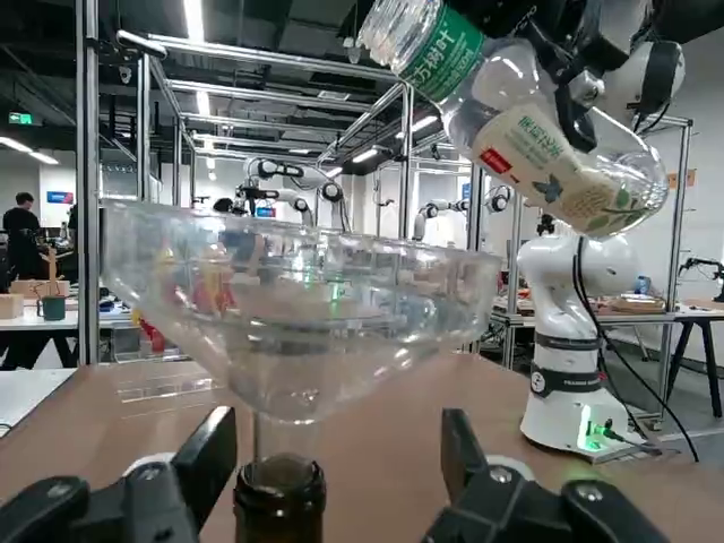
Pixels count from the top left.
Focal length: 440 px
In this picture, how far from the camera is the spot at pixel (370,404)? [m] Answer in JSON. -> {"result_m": 1.008}
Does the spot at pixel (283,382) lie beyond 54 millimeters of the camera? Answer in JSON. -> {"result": true}
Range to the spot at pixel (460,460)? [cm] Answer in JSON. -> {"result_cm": 10.9}
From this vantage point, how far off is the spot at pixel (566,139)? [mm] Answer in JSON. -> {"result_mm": 330}
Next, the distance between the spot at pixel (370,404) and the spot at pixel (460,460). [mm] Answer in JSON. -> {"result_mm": 931}
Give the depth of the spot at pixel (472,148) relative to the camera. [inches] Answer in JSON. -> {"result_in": 13.7}
